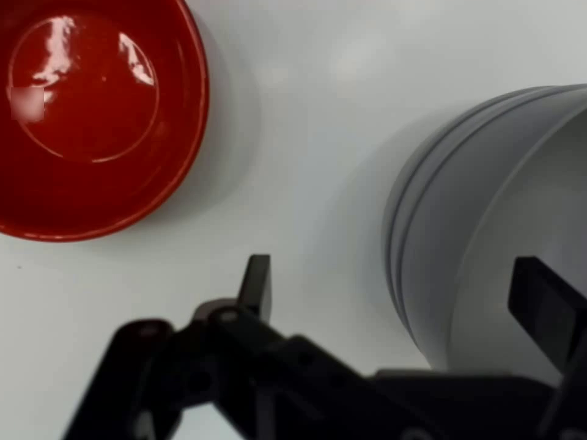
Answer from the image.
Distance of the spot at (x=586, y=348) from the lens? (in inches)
around 3.7 inches
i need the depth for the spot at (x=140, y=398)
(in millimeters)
around 87 millimeters
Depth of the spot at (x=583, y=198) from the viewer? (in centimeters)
around 27.8 centimeters
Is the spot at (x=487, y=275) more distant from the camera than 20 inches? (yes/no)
no
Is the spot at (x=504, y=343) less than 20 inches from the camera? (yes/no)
yes
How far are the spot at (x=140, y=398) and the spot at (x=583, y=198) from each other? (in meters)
around 0.290 meters
